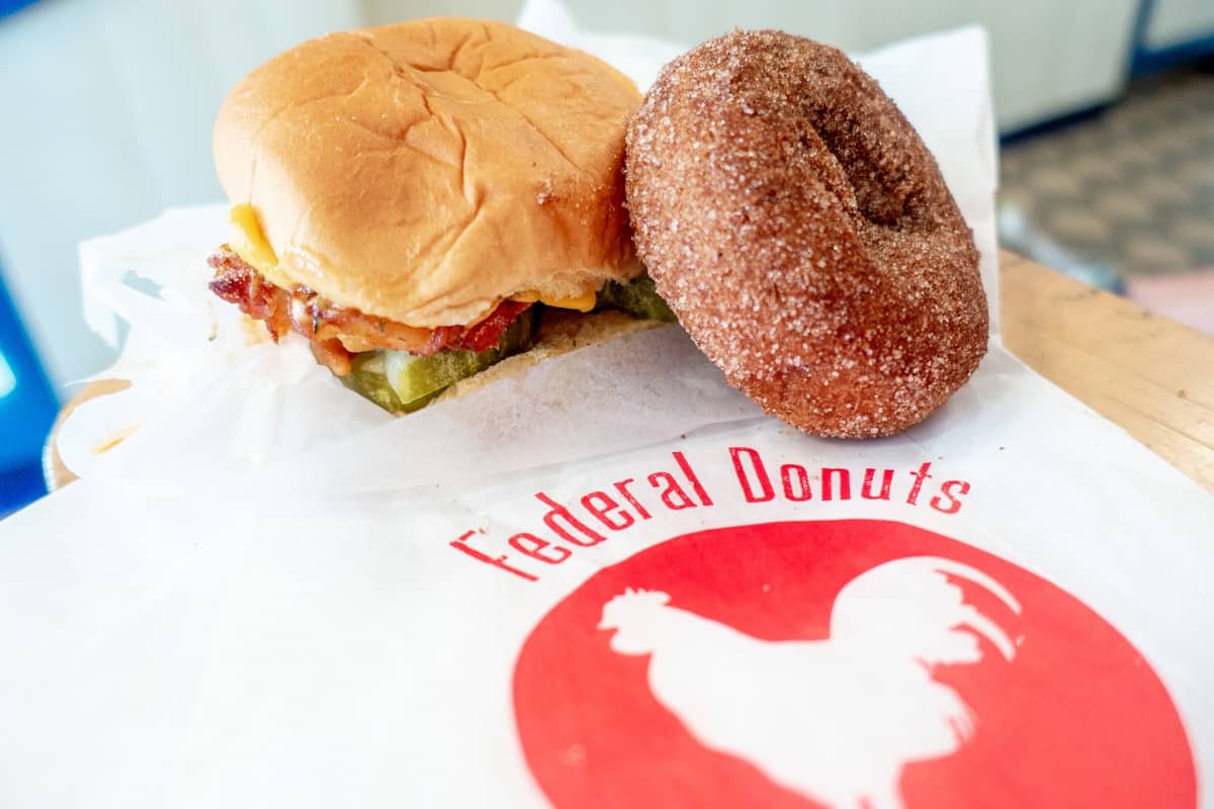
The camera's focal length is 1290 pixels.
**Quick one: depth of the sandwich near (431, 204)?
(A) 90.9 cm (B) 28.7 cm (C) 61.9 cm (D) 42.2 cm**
(B) 28.7 cm

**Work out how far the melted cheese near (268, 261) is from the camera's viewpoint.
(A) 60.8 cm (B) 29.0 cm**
(B) 29.0 cm

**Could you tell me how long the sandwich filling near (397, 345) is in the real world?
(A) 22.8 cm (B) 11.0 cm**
(B) 11.0 cm

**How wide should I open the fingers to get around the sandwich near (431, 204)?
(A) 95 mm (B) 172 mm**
(A) 95 mm

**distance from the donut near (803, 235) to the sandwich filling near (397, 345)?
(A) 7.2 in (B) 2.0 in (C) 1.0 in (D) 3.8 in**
(D) 3.8 in

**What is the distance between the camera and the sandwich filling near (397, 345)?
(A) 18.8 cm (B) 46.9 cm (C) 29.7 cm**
(C) 29.7 cm

